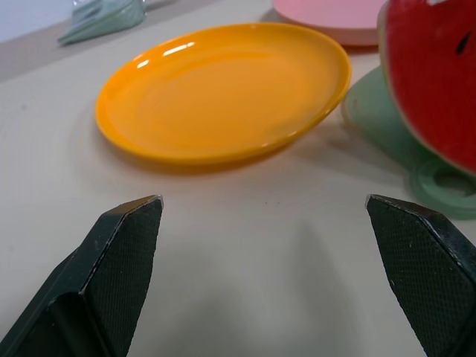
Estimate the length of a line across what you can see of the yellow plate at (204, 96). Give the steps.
Real span ≈ 19.5 cm
Edges: (96, 117), (350, 70)
Apparent span = √((350 − 96)² + (117 − 70)²) = 258 px
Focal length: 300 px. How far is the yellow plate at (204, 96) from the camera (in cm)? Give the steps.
Depth = focal length × real span ÷ apparent span = 300 × 19.5 ÷ 258 = 22.7 cm
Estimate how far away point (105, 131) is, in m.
0.212
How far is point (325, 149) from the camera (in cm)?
18.7
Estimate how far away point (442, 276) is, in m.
0.065
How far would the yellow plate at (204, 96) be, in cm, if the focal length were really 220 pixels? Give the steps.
Depth = focal length × real span ÷ apparent span = 220 × 19.5 ÷ 258 = 16.6 cm
